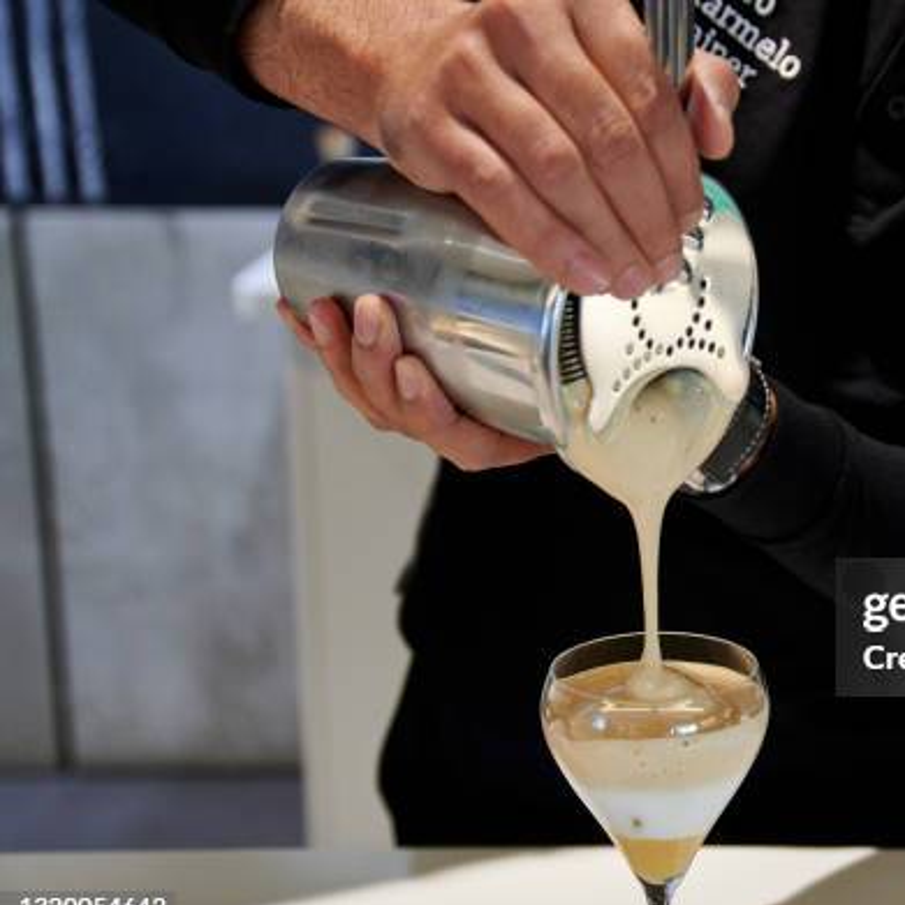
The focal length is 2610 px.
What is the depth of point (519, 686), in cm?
123.1
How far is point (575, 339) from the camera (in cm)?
93.4
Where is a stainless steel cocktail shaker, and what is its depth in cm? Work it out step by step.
Location: (508, 299)
Edge pixels: (276, 244), (744, 350)
Apparent span = sqrt((744 - 276)^2 + (350 - 244)^2) = 480 px
Actual span ≈ 17.5 cm
Distance = focal length * actual span / apparent span = 2610 * 17.5 / 480 = 95.2 cm
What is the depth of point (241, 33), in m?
1.030
